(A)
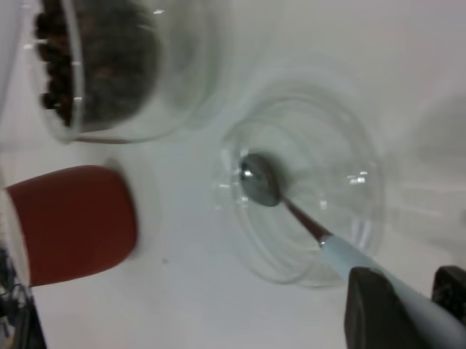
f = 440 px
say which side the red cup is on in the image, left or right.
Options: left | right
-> left
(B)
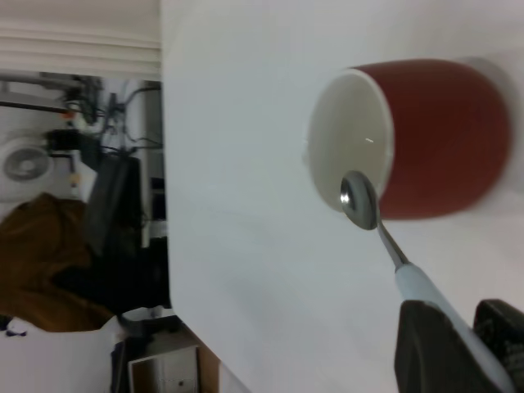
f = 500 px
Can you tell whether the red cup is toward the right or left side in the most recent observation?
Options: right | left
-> right
